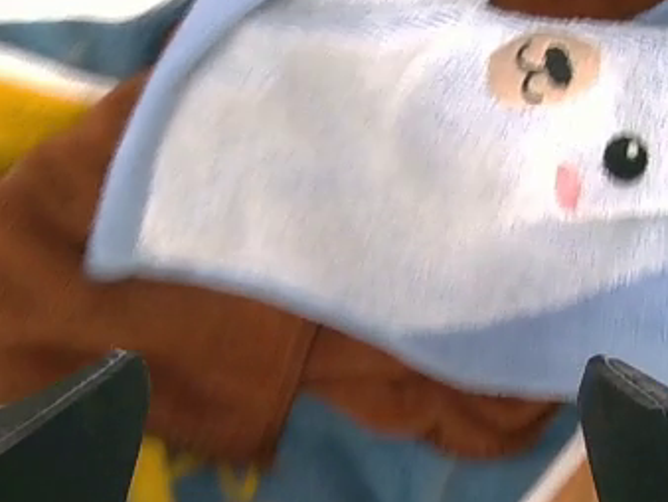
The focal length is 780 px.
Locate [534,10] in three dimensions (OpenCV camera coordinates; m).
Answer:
(0.059, -0.070, 0.227)

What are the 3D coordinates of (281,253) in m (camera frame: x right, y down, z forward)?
(-0.015, 0.001, 0.230)

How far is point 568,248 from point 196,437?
120 millimetres

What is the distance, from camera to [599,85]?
0.21 m

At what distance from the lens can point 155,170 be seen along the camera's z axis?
0.21 meters

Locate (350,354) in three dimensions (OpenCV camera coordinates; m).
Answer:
(0.005, 0.033, 0.241)

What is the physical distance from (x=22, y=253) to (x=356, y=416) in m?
0.11

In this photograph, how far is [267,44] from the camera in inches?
8.11

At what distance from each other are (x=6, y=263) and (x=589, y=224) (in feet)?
0.51

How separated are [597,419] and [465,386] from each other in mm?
93

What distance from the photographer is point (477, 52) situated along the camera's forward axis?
0.705 feet

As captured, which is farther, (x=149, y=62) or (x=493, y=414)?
(x=493, y=414)

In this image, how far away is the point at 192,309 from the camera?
0.721ft

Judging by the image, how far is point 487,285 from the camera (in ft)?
0.76

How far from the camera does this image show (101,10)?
201 mm

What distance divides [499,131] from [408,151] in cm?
2.7

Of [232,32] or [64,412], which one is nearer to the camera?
[64,412]

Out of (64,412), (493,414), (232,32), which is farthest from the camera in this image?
(493,414)

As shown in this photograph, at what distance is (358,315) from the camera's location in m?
0.24

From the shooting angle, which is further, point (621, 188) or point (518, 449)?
point (518, 449)

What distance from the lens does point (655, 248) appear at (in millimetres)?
210

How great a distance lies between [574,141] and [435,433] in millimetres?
98

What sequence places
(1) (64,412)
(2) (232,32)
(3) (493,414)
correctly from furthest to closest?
(3) (493,414) > (2) (232,32) > (1) (64,412)
